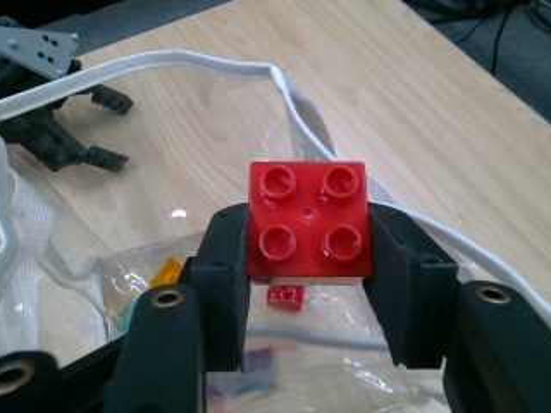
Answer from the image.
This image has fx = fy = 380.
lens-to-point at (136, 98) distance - 17.6 inches
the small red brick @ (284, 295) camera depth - 12.7 inches
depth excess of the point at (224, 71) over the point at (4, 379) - 6.3 inches
